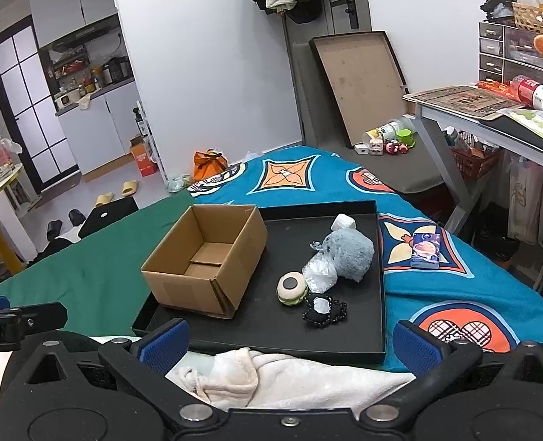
the empty cardboard box at (x=205, y=258) depth estimate ... 0.63 metres
depth of the point at (x=117, y=189) ... 2.33 metres
farther of the point at (x=20, y=215) and the point at (x=522, y=45) ... The point at (x=20, y=215)
estimated depth of the point at (x=227, y=26) ... 1.58 metres
farther target (the point at (x=110, y=47), the point at (x=350, y=344)) ... The point at (x=110, y=47)
distance camera to the point at (x=84, y=126) ... 2.46 metres
the empty cardboard box at (x=205, y=258) to the point at (x=522, y=45) straight line ... 0.89 metres
